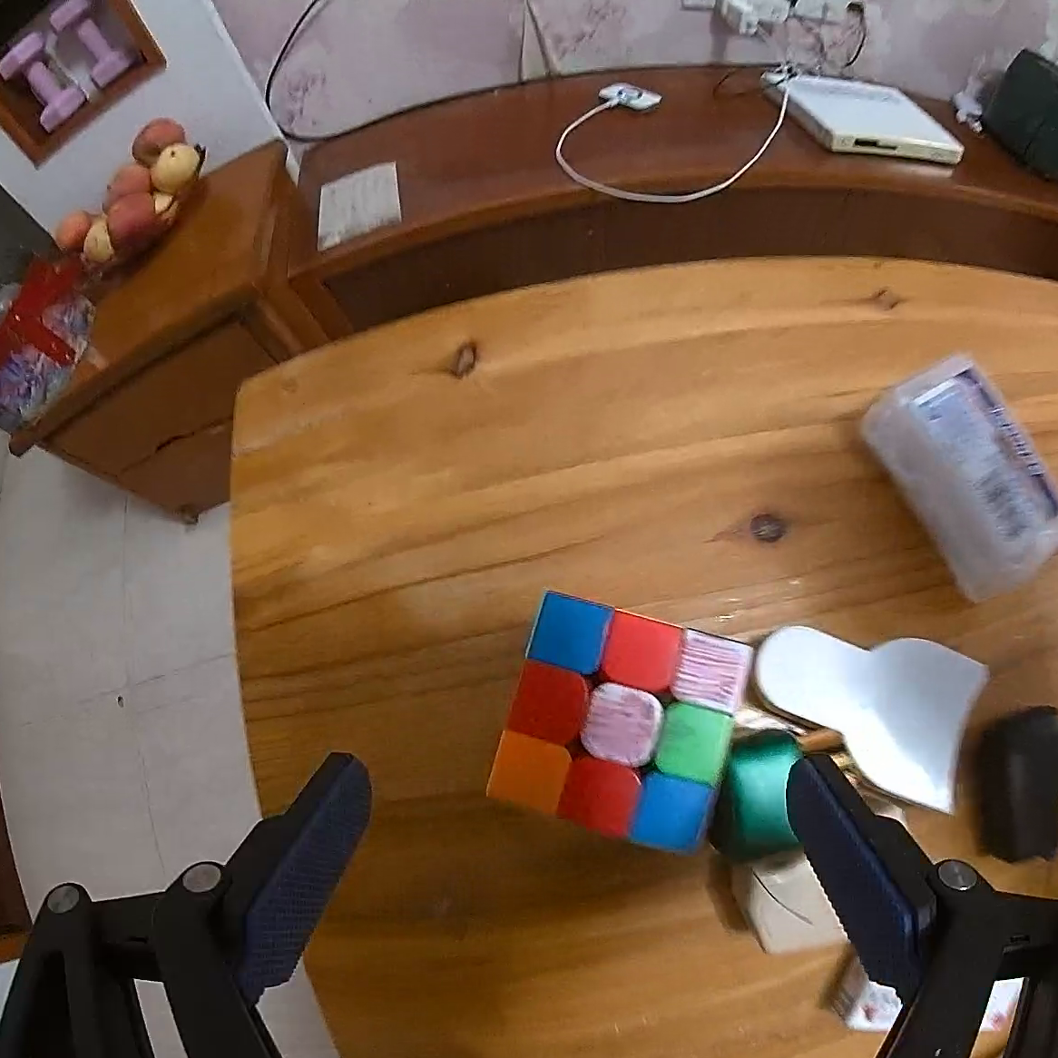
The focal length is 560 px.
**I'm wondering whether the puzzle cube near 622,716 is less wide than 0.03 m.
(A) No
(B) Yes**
(A) No

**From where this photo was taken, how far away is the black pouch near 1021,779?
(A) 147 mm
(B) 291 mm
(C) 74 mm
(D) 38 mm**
(A) 147 mm

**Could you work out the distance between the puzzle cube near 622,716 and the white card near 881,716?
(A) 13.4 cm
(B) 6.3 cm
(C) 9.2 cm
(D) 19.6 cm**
(C) 9.2 cm

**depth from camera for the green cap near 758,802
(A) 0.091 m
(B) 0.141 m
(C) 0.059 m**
(B) 0.141 m

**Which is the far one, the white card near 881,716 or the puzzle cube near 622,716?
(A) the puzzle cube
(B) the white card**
(B) the white card

